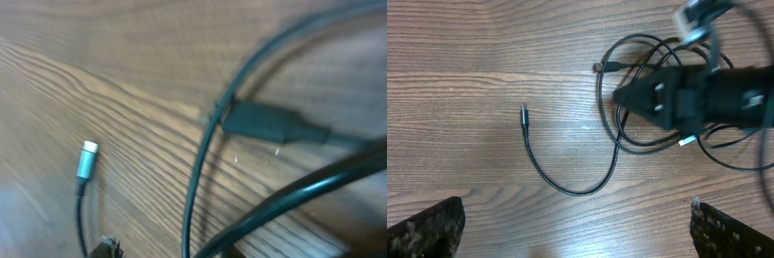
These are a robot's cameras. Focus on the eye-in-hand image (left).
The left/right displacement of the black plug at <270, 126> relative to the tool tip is 3.9 centimetres right.
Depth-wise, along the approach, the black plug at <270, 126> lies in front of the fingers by 3.4 centimetres.
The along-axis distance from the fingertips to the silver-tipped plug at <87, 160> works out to 12.1 centimetres.
